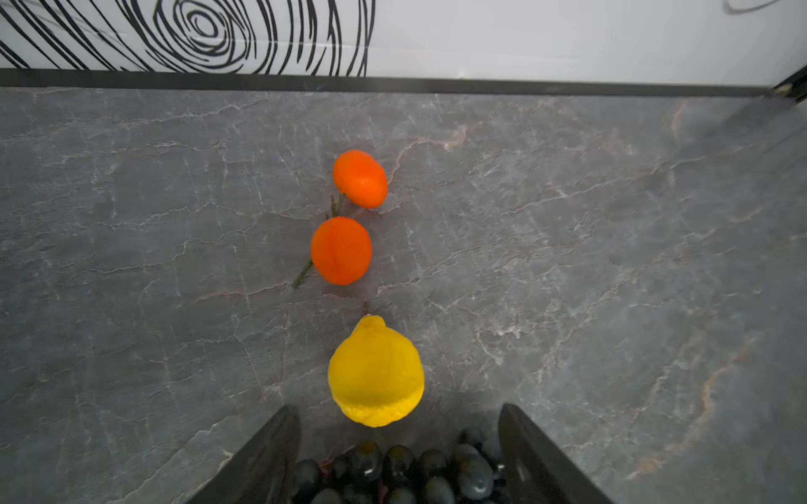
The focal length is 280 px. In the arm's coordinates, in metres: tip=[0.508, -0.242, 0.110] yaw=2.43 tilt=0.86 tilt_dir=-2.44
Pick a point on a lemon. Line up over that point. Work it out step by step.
Lemon: at (376, 380)
Spot straight below the gripper: (382, 399)
Gap right in the picture ≈ -0.004 m
Gap up in the picture ≈ 0.009 m
Picture right, in the arm's axes = (cos(yaw), sin(yaw)) = (cos(2.43), sin(2.43)) = (-0.757, 0.653)
Picture up, in the arm's axes = (-sin(yaw), cos(yaw)) = (-0.653, -0.757)
Move = gap right * picture right + gap up * picture up = -0.004 * (-0.757, 0.653) + 0.009 * (-0.653, -0.757) = (-0.003, -0.009) m
New position = tip + move = (0.508, -0.242) + (-0.003, -0.009) = (0.505, -0.251) m
Distance to move = sqrt((-0.003)^2 + (-0.009)^2) = 0.009 m
Lined up already (within 0.02 m)? 0.009 < 0.02, so yes
